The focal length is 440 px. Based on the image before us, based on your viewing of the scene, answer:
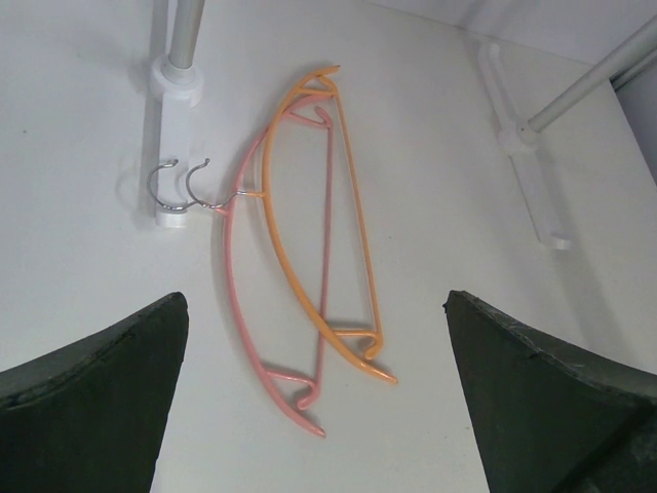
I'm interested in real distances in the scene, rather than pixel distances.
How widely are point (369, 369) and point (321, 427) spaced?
0.07 meters

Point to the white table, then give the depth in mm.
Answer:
[18, 205], 391 mm

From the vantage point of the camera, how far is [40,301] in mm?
368

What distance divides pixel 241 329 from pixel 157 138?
22.5 cm

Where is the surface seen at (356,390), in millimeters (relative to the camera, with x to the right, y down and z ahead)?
(28, 144, 438)

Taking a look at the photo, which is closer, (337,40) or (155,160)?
(155,160)

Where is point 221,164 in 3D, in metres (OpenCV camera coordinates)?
(-0.118, -0.090, 0.484)

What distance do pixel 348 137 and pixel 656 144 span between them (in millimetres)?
668

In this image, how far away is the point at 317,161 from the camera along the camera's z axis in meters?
0.54

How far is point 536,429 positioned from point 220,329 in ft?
1.18

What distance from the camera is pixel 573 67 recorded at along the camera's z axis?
84.4 centimetres

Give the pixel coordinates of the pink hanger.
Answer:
[227, 277]

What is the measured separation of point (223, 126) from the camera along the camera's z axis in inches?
19.85

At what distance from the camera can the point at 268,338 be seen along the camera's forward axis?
0.43 metres

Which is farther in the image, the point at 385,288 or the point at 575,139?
the point at 575,139

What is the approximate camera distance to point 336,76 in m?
0.60

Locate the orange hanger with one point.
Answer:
(357, 226)

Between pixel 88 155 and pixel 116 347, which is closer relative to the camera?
pixel 116 347

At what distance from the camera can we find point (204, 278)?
1.402ft

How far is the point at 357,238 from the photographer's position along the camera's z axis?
511 millimetres
